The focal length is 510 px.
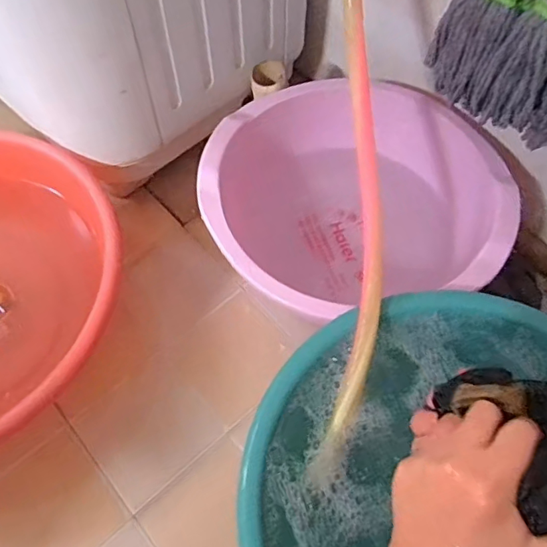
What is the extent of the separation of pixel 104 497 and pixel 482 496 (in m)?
0.505

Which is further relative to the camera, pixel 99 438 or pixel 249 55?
pixel 249 55

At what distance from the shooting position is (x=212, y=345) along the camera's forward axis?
74.4 cm

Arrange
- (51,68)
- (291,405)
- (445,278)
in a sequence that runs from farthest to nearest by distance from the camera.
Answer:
(445,278) → (51,68) → (291,405)

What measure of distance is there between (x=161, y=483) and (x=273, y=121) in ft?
1.665

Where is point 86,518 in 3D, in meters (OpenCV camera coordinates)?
(-0.227, 0.298, 0.616)

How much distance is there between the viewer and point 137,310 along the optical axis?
732 millimetres

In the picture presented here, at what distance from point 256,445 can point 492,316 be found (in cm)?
28.8

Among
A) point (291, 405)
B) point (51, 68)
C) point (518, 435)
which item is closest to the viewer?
point (518, 435)

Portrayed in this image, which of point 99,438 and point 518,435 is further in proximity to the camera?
point 99,438

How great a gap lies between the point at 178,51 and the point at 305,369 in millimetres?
430

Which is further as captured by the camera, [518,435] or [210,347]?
[210,347]

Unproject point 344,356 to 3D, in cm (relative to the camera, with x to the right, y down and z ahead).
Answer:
(7.6, 8.8, 54.2)

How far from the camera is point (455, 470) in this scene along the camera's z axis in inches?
11.07

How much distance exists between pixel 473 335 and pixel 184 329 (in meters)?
0.399

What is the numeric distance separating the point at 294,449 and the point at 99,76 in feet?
1.591

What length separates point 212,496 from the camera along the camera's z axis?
64.5 centimetres

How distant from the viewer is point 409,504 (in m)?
0.294

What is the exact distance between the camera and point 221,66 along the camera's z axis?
0.725m

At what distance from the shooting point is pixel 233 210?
0.659m

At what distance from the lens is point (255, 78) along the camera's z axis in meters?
0.739

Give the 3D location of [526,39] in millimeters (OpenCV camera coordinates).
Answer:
(242, -224, 486)

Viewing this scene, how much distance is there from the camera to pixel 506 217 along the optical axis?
620mm
